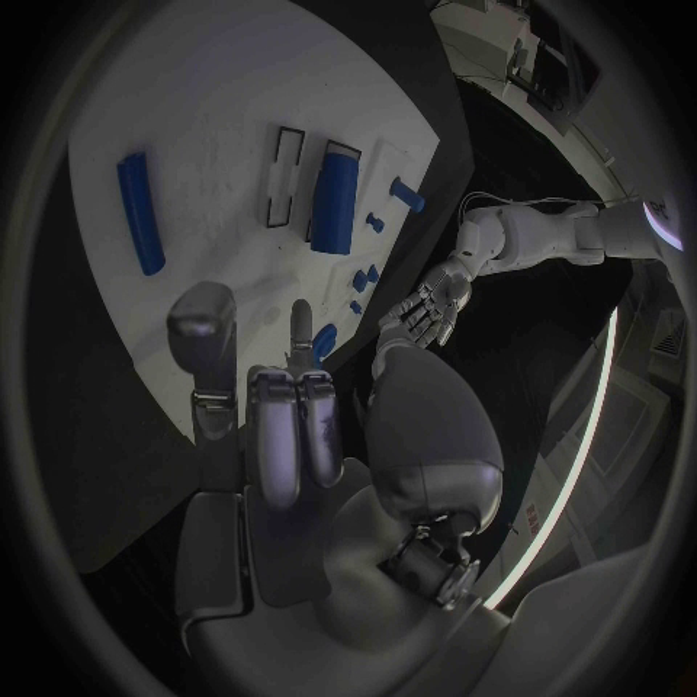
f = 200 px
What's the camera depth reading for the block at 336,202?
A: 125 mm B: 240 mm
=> A: 125 mm
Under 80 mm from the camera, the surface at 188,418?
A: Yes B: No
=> B: No
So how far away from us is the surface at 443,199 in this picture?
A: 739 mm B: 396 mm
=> B: 396 mm
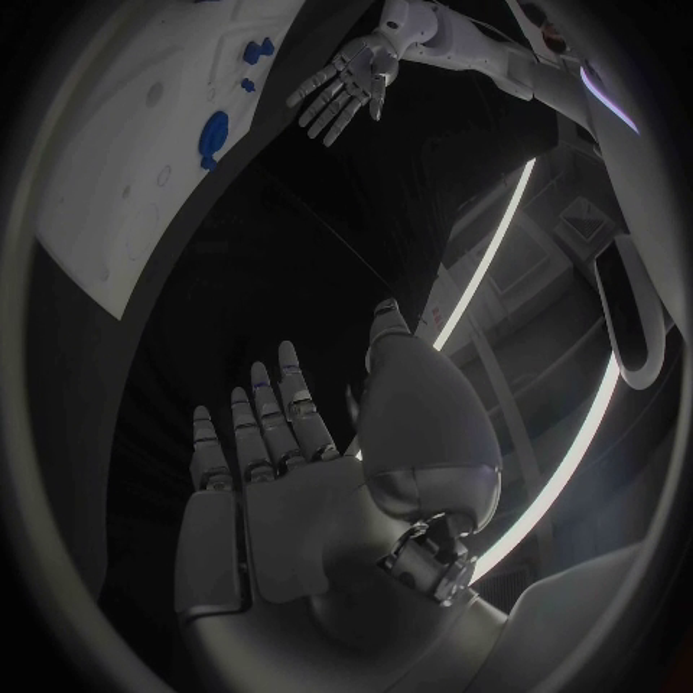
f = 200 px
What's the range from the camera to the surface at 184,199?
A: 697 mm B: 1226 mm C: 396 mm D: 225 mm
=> D: 225 mm
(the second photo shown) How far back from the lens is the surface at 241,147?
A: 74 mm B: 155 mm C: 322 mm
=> C: 322 mm
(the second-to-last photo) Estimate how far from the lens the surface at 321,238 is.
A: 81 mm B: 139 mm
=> B: 139 mm
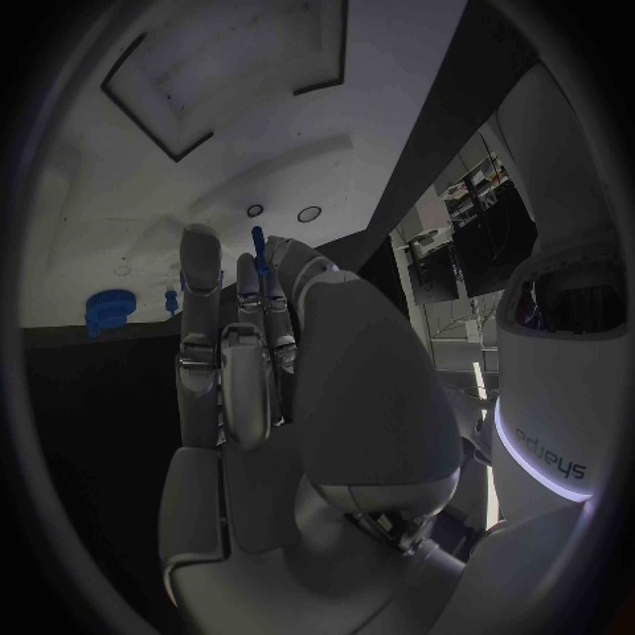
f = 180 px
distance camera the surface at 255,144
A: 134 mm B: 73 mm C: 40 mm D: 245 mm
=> B: 73 mm
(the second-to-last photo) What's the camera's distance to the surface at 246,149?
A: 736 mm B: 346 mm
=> B: 346 mm
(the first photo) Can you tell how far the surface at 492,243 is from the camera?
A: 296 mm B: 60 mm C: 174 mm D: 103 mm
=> A: 296 mm
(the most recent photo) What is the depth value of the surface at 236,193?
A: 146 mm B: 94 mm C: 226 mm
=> B: 94 mm
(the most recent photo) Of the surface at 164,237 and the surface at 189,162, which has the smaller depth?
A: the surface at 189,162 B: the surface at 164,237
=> A: the surface at 189,162
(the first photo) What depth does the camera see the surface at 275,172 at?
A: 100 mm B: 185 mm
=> A: 100 mm
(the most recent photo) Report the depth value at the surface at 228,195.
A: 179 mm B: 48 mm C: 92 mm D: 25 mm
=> C: 92 mm
